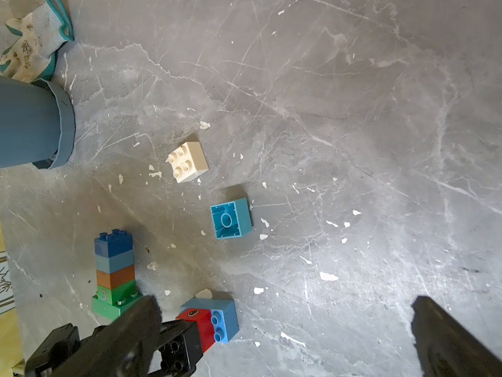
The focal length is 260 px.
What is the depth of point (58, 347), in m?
0.185
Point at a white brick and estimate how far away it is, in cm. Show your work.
Position in the image: (187, 162)
Edge pixels: (171, 167), (204, 154)
Apparent span = sqrt((204 - 171)^2 + (167 - 154)^2) = 35 px
True span ≈ 3.8 cm
Depth = focal length * true span / apparent span = 260 * 3.8 / 35 = 28.2 cm
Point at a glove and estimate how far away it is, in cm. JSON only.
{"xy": [37, 39], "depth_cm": 41.4}
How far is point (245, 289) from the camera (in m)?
0.279
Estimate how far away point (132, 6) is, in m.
0.339
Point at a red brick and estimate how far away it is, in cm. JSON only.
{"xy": [199, 320], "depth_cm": 25.5}
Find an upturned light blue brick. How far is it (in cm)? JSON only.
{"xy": [231, 218], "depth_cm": 25.6}
